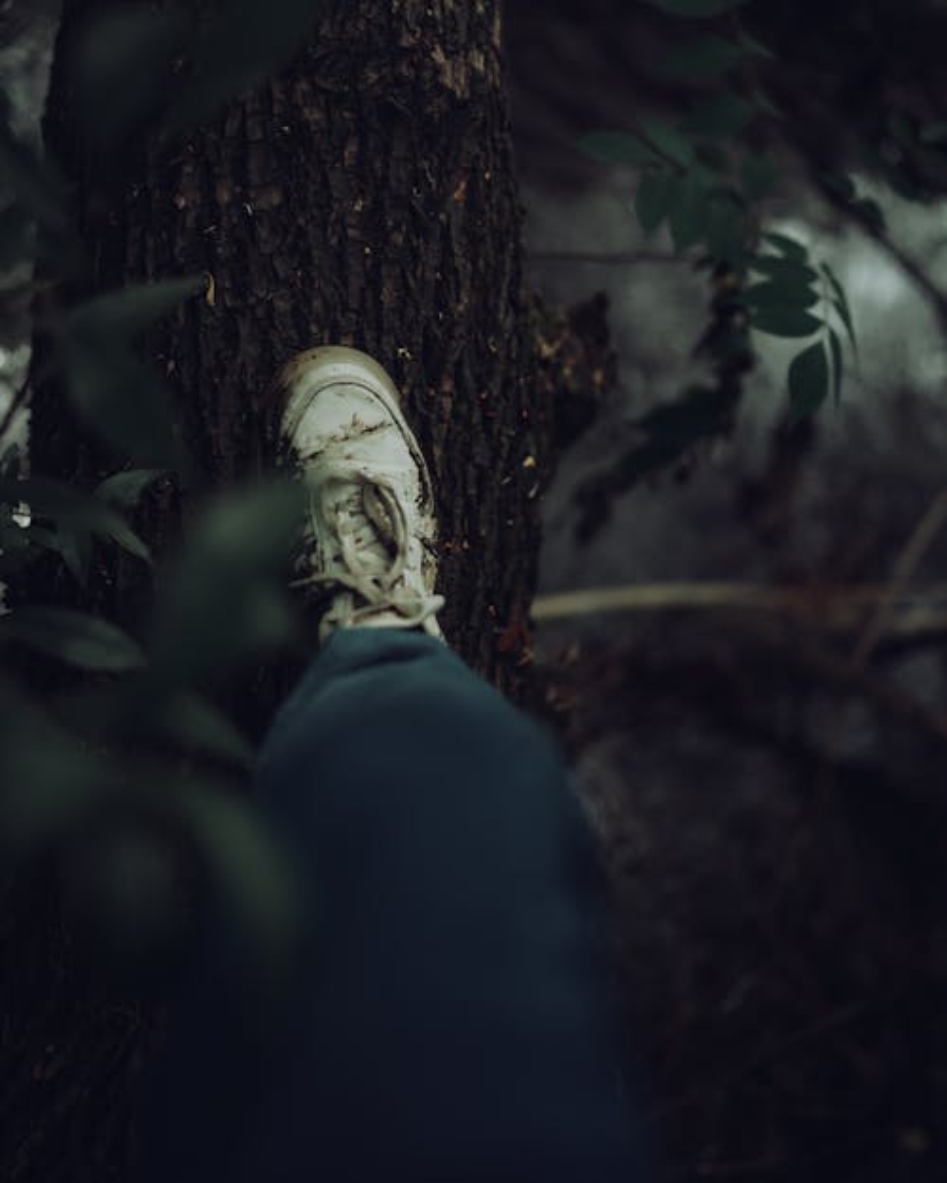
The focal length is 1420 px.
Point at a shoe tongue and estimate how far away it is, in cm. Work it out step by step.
Position in the image: (372, 519)
Endpoints: (355, 481), (389, 563)
Size in the image = sqrt((389 - 355)^2 + (563 - 481)^2) = 89 px
Real size ≈ 5.3 cm
Distance from the camera = focal length * real size / size in the image = 1420 * 5.3 / 89 = 84.6 cm
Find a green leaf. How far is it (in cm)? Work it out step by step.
Position in the image: (230, 585)
Endpoints: (178, 684), (286, 483)
Size in the image = sqrt((286 - 178)^2 + (684 - 483)^2) = 228 px
Real size ≈ 7.6 cm
Distance from the camera = focal length * real size / size in the image = 1420 * 7.6 / 228 = 47.3 cm
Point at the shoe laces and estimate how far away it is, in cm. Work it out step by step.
Position in the image: (366, 546)
Endpoints: (330, 464), (406, 627)
Size in the image = sqrt((406 - 330)^2 + (627 - 464)^2) = 180 px
Real size ≈ 10.8 cm
Distance from the camera = focal length * real size / size in the image = 1420 * 10.8 / 180 = 85.2 cm
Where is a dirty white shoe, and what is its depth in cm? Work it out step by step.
Position in the image: (358, 493)
Endpoints: (328, 345), (389, 625)
Size in the image = sqrt((389 - 328)^2 + (625 - 345)^2) = 287 px
Real size ≈ 17.2 cm
Distance from the camera = focal length * real size / size in the image = 1420 * 17.2 / 287 = 85.1 cm
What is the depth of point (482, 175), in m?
0.884
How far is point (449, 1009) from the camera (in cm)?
58.5
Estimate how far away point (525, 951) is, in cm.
59.7
